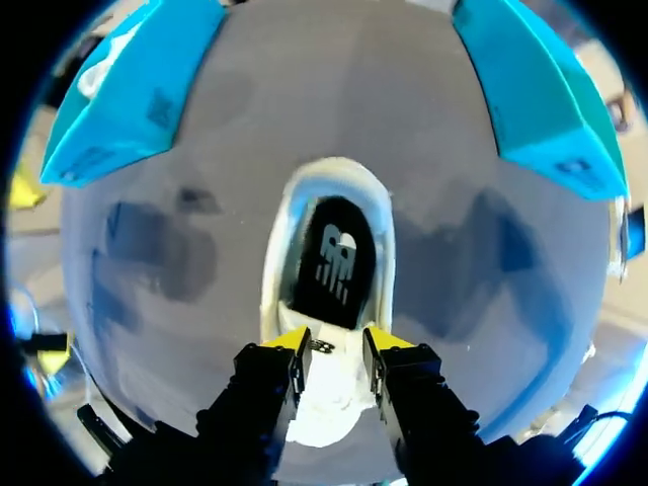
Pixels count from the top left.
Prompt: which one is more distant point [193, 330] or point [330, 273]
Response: point [193, 330]

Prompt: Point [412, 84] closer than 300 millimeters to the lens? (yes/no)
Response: yes

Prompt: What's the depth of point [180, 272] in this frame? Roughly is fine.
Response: roughly 196 millimeters

